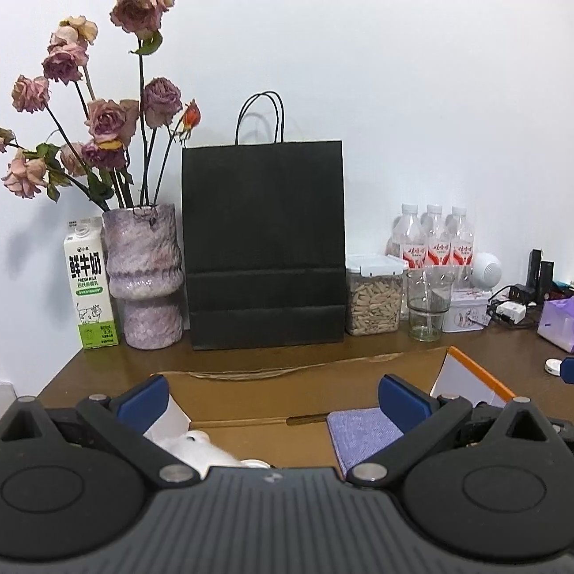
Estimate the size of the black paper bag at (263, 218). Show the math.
Actual size ≈ 32.4 cm
Edge pixels: (261, 145), (268, 345)
Size in pixels = √((268 - 261)² + (345 - 145)²) = 200 px
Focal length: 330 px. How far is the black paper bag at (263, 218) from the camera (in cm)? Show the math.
Distance from the camera = focal length · actual size / size in pixels = 330 · 32.4 / 200 = 53.5 cm
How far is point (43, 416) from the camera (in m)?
0.073
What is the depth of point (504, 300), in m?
0.643
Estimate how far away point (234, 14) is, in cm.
48.1
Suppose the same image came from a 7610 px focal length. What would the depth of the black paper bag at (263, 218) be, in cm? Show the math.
Distance from the camera = focal length · actual size / size in pixels = 7610 · 32.4 / 200 = 1232.8 cm
